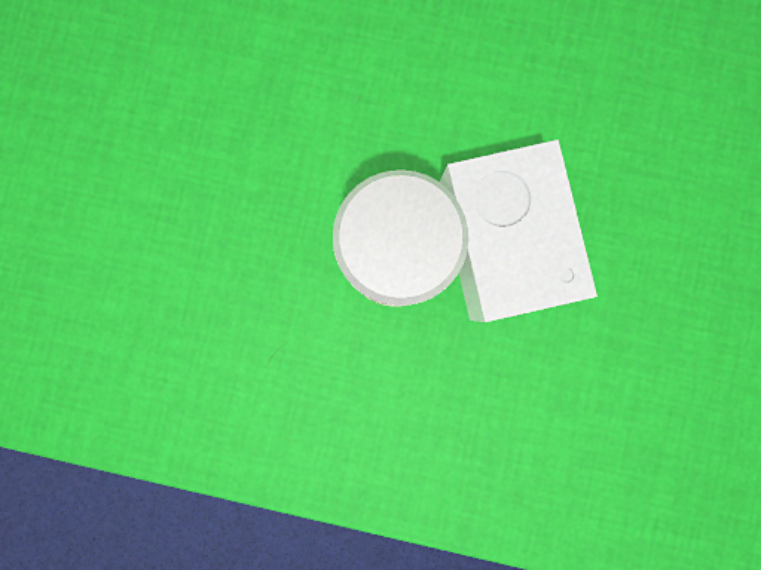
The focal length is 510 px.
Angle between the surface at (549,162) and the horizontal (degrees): 0
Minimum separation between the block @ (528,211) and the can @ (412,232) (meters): 0.007
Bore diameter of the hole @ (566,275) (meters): 0.010
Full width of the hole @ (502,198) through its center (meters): 0.037
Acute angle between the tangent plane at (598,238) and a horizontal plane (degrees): 0
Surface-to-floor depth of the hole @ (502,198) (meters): 0.006
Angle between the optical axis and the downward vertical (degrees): 3
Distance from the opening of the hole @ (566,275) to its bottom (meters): 0.003
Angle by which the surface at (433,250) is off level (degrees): 0
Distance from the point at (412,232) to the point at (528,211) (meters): 0.097
